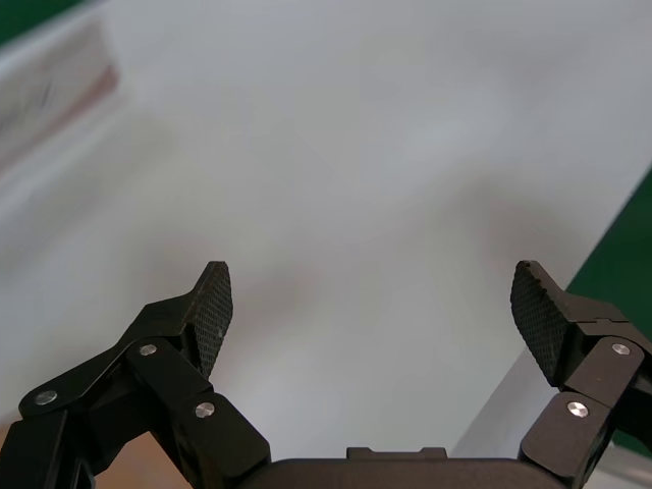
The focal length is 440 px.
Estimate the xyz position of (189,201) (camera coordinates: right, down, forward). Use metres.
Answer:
(-0.110, -0.035, 0.362)

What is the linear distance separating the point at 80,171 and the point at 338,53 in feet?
0.827

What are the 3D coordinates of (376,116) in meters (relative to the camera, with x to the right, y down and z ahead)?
(0.049, -0.124, 0.428)

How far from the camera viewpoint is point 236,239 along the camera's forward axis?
14.52 inches

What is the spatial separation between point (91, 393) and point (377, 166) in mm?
356

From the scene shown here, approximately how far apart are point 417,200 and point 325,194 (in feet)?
0.308

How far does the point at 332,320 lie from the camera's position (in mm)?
387

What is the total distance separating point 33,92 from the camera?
305mm

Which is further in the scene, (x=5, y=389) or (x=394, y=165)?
(x=394, y=165)

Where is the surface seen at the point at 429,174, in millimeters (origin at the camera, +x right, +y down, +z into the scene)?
(103, -69, 438)

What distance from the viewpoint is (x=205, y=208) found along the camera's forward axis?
365 mm

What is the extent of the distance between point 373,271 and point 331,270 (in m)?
0.041

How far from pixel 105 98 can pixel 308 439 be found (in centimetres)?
31.9

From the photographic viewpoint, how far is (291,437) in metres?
0.364

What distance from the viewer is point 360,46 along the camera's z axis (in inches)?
17.17

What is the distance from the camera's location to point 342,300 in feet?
1.287

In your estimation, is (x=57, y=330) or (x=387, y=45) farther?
(x=387, y=45)

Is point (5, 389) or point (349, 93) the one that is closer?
point (5, 389)

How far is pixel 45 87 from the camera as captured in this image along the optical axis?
31.1cm

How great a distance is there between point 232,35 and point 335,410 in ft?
1.123

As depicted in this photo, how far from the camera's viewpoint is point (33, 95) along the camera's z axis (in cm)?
30.6
